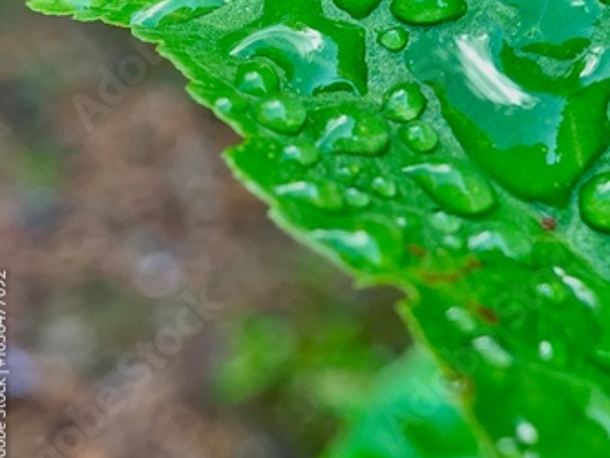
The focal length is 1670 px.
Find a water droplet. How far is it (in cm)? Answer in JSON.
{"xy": [519, 110], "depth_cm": 8.5}
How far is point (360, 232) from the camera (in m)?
0.078
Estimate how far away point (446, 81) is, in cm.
8.5
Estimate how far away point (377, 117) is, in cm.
8.3
